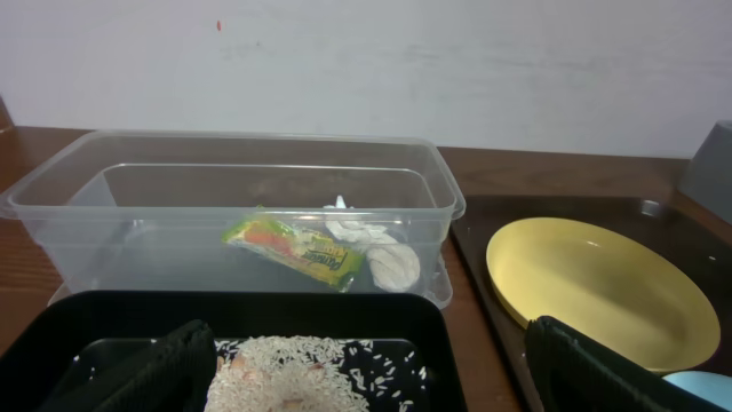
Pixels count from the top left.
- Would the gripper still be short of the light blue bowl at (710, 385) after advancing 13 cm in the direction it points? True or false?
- false
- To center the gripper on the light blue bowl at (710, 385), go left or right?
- right
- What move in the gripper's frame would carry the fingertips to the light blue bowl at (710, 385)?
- 20.5 cm right, 12.0 cm down, 8.1 cm forward
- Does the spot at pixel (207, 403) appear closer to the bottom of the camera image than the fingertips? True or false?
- true
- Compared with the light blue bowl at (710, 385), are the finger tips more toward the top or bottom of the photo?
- top
